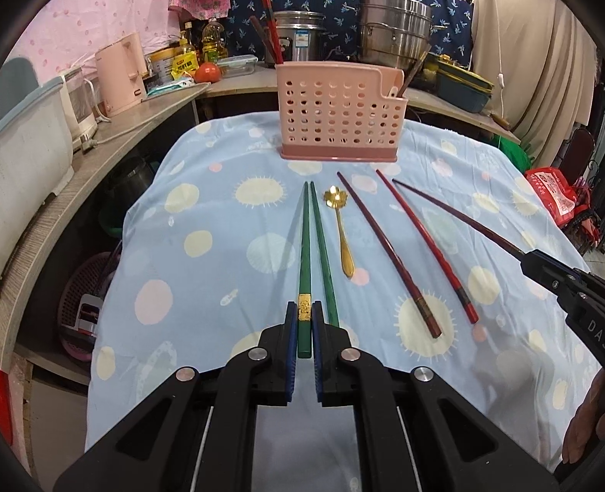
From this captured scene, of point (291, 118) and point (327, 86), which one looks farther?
point (291, 118)

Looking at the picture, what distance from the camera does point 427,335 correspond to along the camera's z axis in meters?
0.17

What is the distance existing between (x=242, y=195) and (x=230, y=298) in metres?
0.14

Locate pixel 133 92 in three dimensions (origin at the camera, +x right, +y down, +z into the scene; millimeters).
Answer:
(-505, -455, 457)

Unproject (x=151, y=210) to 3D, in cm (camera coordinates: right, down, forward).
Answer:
(-20.3, -4.7, 26.9)

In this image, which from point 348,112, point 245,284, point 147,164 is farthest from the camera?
point 147,164

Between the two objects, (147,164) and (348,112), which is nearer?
(348,112)

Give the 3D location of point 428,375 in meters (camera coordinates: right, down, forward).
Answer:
(0.042, 0.043, 0.062)

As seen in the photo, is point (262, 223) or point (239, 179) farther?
point (239, 179)

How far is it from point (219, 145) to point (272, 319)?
0.31m

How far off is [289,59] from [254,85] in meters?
0.28

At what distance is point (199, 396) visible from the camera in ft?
0.20

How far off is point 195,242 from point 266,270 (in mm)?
88

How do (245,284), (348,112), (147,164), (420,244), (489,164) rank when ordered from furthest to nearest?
(147,164), (489,164), (348,112), (420,244), (245,284)

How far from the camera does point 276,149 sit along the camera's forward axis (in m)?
0.36

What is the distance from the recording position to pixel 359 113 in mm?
282

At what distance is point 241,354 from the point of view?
7.6 cm

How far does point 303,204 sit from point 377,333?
166 millimetres

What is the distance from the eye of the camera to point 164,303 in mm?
189

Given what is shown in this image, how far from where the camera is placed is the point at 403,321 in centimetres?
18.2

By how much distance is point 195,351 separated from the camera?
165mm

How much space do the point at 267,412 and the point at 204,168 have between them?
1.048 feet

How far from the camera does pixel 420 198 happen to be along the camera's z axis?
282mm
